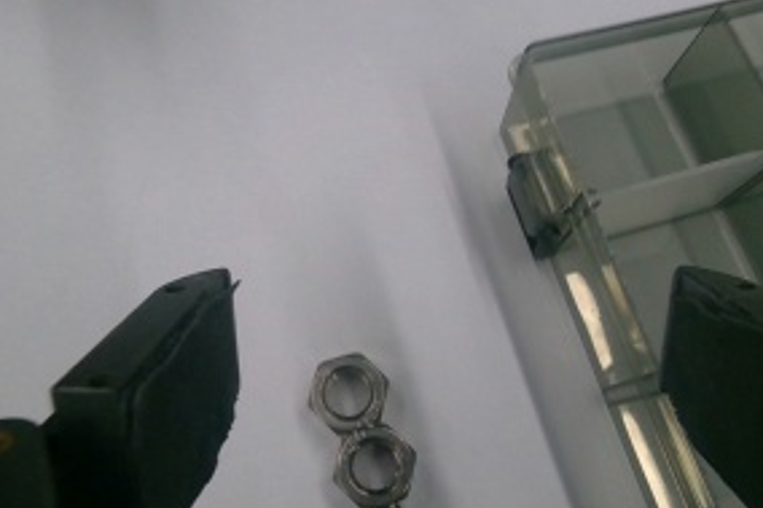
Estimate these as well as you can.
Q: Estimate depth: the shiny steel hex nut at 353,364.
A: approx. 167 millimetres
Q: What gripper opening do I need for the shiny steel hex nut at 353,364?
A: approx. 21 millimetres
